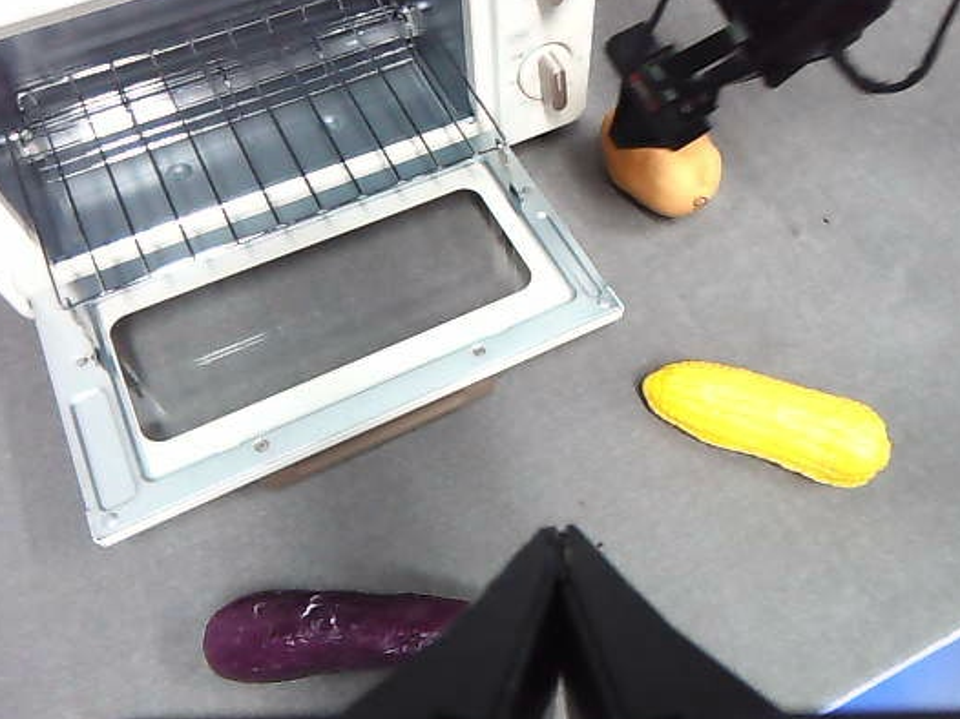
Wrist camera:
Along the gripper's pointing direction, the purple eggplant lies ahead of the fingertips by 8.5 inches.
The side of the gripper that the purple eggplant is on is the left.
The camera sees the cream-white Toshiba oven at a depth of 19.7 inches.
